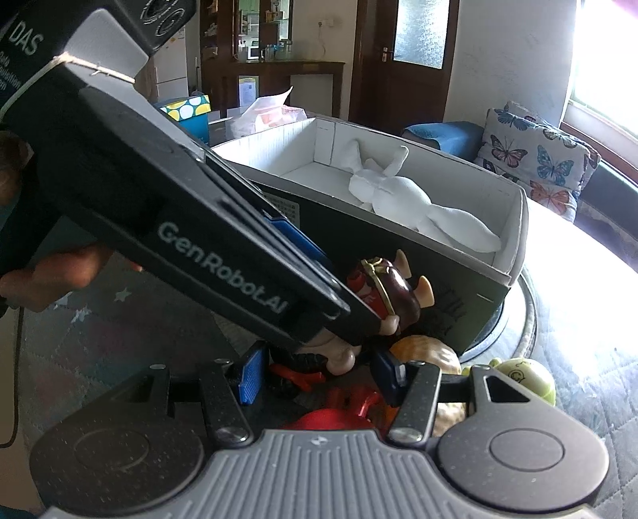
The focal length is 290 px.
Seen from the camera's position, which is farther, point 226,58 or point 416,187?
point 226,58

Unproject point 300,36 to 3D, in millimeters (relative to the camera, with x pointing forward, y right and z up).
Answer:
(2127, -174, 2258)

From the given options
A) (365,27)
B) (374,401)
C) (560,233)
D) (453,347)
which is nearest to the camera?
(374,401)

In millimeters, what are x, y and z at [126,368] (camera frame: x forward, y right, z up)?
(165, -131, -63)

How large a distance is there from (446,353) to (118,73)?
208 mm

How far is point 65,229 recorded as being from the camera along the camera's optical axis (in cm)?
8.0

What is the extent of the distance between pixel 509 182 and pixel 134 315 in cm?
37.9

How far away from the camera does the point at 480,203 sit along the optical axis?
294 mm

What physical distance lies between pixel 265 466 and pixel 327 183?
1.115ft

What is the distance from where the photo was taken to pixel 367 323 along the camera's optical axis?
13.2cm

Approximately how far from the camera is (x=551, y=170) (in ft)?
3.373

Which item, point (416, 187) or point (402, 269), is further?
point (416, 187)

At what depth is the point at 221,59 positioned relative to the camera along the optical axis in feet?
10.454

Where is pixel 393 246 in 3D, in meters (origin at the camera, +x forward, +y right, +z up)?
(0.175, 0.045, 0.018)

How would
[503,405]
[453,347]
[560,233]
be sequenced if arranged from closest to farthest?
[503,405], [453,347], [560,233]

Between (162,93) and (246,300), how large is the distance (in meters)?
4.365

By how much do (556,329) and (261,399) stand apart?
256 mm

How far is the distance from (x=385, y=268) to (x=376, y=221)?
0.038 m

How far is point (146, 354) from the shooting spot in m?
0.175

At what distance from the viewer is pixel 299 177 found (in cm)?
36.3

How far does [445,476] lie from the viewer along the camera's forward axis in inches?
1.60

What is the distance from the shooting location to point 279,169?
355 mm

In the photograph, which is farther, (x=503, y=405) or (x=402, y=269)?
(x=402, y=269)
